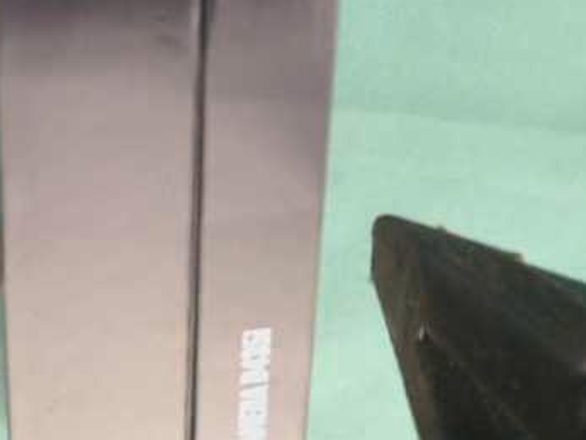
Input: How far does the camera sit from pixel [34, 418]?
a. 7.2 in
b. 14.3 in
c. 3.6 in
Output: a
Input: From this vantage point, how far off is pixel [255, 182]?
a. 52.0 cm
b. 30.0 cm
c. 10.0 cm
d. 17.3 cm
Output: d
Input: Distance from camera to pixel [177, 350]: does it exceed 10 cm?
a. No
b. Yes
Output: b
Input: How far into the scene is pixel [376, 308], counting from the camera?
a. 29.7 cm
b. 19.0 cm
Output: a
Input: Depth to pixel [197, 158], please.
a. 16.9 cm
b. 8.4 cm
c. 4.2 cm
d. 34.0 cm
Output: a
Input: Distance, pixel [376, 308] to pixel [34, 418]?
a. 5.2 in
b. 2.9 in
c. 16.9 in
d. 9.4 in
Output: a
